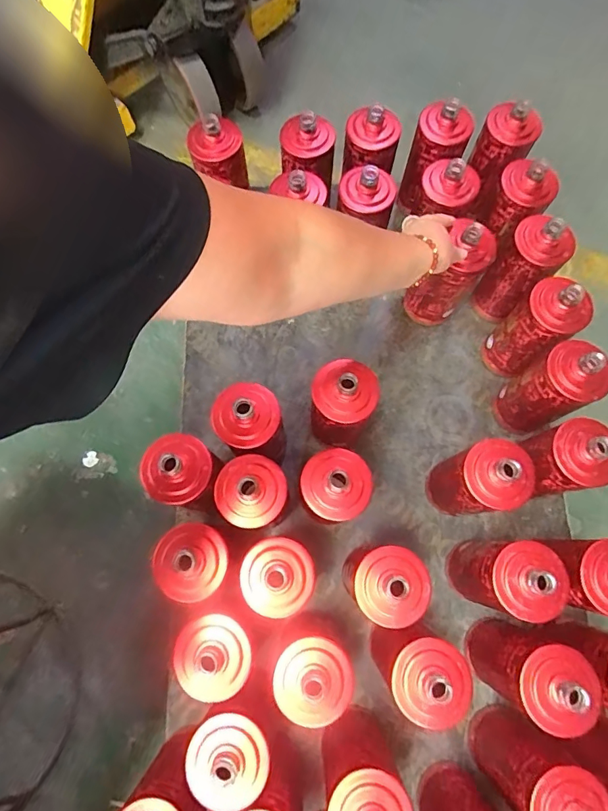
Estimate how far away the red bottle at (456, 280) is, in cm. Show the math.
Opposite edges: (484, 226), (417, 323)
Actual span ≈ 18.7 cm
Span in pixels = √((484 − 417)² + (323 − 226)²) = 118 px
Focal length ≈ 450 px
Distance from the camera = focal length × actual span / span in pixels = 450 × 18.7 / 118 = 71.3 cm
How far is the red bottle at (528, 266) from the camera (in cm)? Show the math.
Opposite edges: (564, 222), (476, 310)
Actual span ≈ 19.9 cm
Span in pixels = √((564 − 476)² + (310 − 222)²) = 124 px
Distance from the camera = focal length × actual span / span in pixels = 450 × 19.9 / 124 = 72.2 cm
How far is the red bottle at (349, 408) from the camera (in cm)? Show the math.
Opposite edges: (345, 358), (345, 446)
Actual span ≈ 12.5 cm
Span in pixels = 446 − 358 = 88 px
Distance from the camera = focal length × actual span / span in pixels = 450 × 12.5 / 88 = 63.9 cm
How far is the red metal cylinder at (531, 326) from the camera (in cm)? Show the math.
Opposite edges: (482, 359), (585, 289)
Actual span ≈ 18.6 cm
Span in pixels = √((585 − 482)² + (359 − 289)²) = 125 px
Distance from the camera = focal length × actual span / span in pixels = 450 × 18.6 / 125 = 67.0 cm
